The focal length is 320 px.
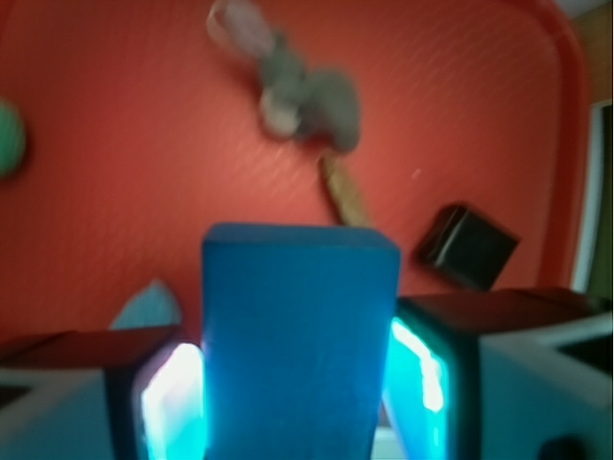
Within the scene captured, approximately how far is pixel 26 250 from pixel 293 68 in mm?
185

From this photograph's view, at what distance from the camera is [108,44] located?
0.568 ft

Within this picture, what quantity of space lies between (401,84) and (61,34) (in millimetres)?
206

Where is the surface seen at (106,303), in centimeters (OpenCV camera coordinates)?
(-10.9, 4.1, 18.2)

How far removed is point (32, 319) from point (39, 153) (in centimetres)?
9.9

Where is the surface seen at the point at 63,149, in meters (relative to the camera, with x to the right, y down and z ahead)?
(-0.132, -0.050, 0.175)

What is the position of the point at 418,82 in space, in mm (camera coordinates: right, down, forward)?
(78, -94, 190)

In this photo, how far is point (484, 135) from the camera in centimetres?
19.6

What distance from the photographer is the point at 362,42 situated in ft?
0.608

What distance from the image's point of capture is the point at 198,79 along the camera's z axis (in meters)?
0.179

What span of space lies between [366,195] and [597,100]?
176 mm

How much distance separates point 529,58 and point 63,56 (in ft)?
0.970

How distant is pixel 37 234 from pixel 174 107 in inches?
4.30

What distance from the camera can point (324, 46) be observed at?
0.184 metres

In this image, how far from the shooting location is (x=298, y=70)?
164mm

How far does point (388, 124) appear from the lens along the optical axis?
0.190 meters

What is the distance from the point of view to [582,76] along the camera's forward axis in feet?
0.624

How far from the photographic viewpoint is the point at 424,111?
0.192 meters
